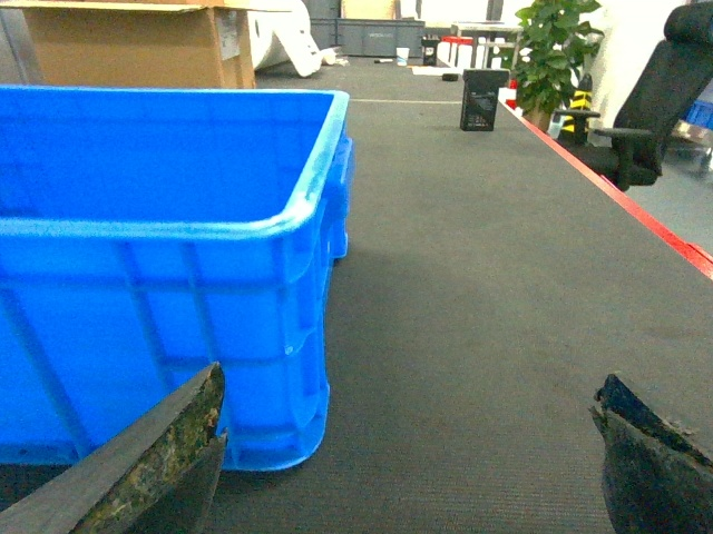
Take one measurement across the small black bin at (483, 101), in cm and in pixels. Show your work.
Actual size ≈ 13.2 cm
Edge pixels: (481, 130), (486, 69)
Apparent size = √((486 − 481)² + (130 − 69)²) = 61 px
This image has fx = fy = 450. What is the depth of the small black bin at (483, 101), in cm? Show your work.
Distance from the camera = focal length × actual size / apparent size = 450 × 13.2 / 61 = 97.4 cm
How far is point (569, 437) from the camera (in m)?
0.300
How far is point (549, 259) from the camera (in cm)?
52.1
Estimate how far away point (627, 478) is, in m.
0.088
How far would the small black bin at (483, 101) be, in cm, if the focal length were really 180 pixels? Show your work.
Distance from the camera = focal length × actual size / apparent size = 180 × 13.2 / 61 = 39.0 cm
